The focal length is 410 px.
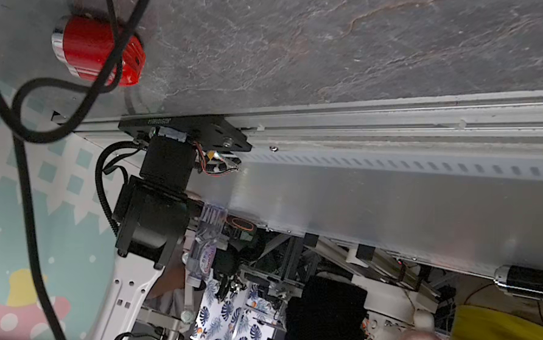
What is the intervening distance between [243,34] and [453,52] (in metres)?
0.12

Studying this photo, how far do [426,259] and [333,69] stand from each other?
0.57 meters

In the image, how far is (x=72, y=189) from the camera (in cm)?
72.6

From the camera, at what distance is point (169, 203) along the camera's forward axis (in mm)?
468

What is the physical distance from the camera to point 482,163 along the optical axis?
1.243 ft

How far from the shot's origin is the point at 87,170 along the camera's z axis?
750 mm

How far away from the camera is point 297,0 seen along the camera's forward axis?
0.817 feet

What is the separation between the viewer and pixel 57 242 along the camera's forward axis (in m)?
0.70

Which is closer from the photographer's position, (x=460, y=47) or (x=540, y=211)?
(x=460, y=47)

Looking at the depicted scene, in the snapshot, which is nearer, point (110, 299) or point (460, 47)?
point (460, 47)

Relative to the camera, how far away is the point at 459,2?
22.9cm

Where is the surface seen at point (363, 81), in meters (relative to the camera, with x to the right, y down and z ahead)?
(0.055, -0.052, 0.309)

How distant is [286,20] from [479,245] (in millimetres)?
449

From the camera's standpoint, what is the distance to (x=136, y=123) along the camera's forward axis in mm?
528

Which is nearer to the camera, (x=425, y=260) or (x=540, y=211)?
(x=540, y=211)

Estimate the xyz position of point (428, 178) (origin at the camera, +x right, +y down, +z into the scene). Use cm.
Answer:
(13.6, 1.1, 43.7)

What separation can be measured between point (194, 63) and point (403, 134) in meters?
0.17
